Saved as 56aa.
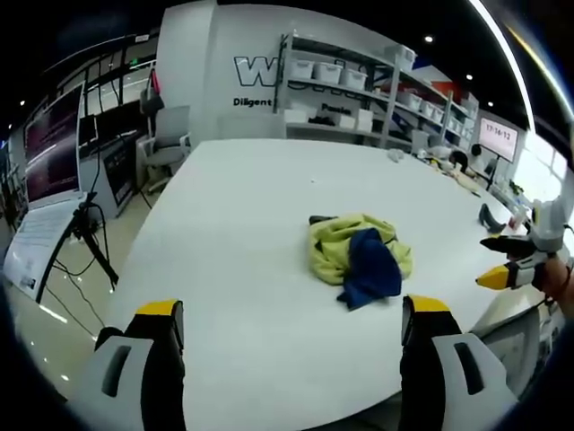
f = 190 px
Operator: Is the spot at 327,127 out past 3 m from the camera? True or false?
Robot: false
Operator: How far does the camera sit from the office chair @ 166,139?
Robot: 1.69 m
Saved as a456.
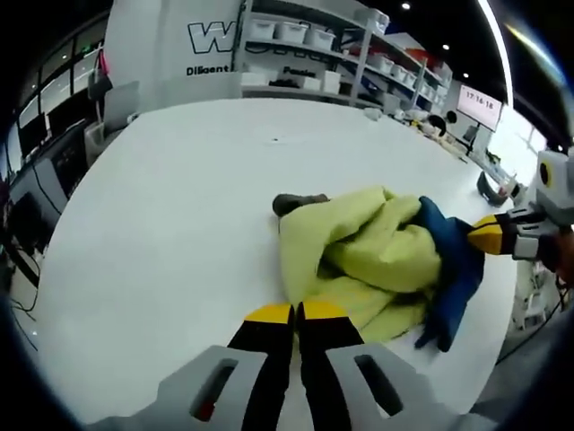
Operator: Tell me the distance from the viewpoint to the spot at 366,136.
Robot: 0.56 m
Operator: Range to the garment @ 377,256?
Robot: 0.13 m
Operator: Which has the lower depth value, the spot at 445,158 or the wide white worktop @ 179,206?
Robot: the wide white worktop @ 179,206
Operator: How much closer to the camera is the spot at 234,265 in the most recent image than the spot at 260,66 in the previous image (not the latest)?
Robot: 1.81 m
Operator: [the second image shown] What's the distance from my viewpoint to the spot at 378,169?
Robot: 0.37 m
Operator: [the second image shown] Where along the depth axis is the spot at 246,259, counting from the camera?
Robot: 0.18 m
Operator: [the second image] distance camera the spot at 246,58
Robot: 1.74 m
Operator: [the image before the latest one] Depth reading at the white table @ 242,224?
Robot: 0.41 m
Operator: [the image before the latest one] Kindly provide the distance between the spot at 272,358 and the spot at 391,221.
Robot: 0.44 m
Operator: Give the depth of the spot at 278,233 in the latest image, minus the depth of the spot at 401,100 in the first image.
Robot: -2.11 m
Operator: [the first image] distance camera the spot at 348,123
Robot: 2.25 m
